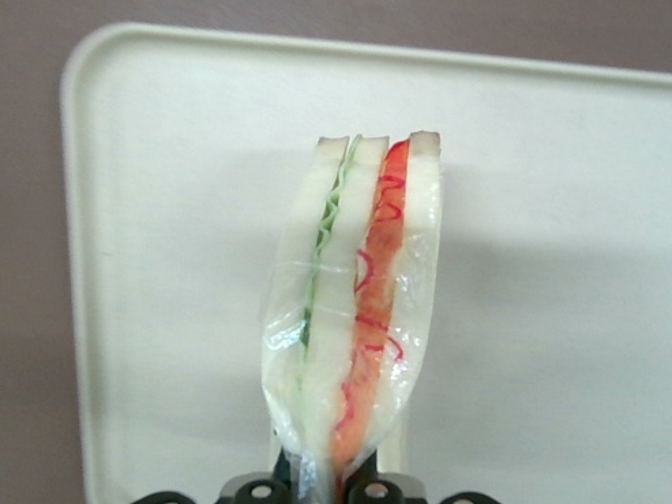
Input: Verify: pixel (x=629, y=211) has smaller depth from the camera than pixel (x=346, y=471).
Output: No
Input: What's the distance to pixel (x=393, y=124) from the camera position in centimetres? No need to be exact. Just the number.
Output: 25
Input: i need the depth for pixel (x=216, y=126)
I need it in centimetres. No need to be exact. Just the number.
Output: 26
